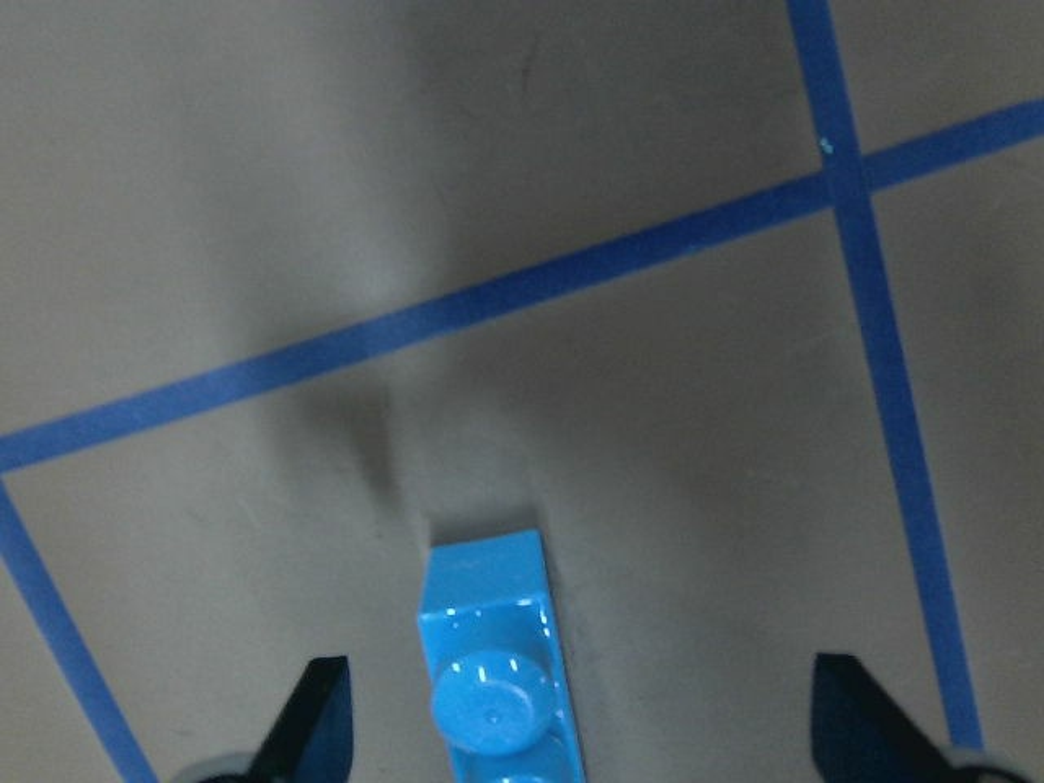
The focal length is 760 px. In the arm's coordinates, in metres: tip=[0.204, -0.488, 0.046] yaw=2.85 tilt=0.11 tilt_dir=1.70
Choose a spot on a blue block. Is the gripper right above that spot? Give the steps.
Blue block: at (501, 713)
Spot straight below the gripper: (563, 563)
Offset right in the picture ≈ -0.018 m
Offset up in the picture ≈ -0.015 m
Picture right, in the arm's axes = (cos(yaw), sin(yaw)) = (cos(2.85), sin(2.85)) = (-0.958, 0.287)
Picture up, in the arm's axes = (-sin(yaw), cos(yaw)) = (-0.287, -0.958)
Move = offset right × picture right + offset up × picture up = -0.018 × (-0.958, 0.287) + (-0.015) × (-0.287, -0.958) = (0.022, 0.009) m
New position = tip + move = (0.204, -0.488) + (0.022, 0.009) = (0.226, -0.479) m
Distance to move = √(0.022² + 0.009²) = 0.024 m
Lined up (within 0.02 m)? 0.024 ≥ 0.02, so no
